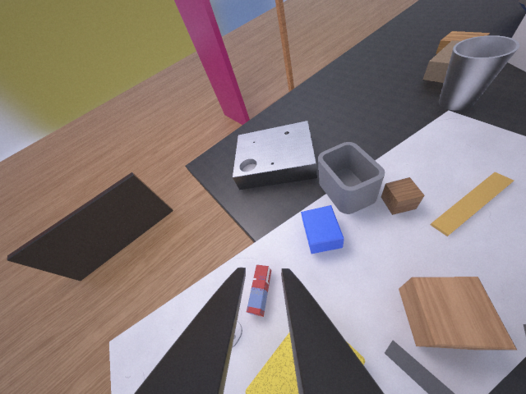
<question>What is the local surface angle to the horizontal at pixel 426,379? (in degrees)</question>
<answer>0°</answer>
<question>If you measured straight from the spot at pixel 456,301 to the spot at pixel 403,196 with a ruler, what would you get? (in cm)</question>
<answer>11.9 centimeters</answer>
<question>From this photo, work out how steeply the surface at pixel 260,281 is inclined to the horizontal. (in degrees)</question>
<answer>1°</answer>
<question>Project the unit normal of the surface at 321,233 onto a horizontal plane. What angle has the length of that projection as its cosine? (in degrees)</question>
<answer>90°</answer>
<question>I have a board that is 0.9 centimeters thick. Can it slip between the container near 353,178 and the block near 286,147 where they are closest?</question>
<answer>no</answer>
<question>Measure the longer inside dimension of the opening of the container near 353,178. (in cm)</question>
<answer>6.7 centimeters</answer>
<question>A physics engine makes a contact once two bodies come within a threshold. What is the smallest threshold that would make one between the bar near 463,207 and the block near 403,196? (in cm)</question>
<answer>2.3 centimeters</answer>
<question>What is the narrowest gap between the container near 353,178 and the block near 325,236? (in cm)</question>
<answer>1.5 centimeters</answer>
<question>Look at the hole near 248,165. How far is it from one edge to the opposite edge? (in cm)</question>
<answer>3.0 centimeters</answer>
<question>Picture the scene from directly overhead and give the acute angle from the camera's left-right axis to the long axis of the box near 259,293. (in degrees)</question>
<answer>78°</answer>
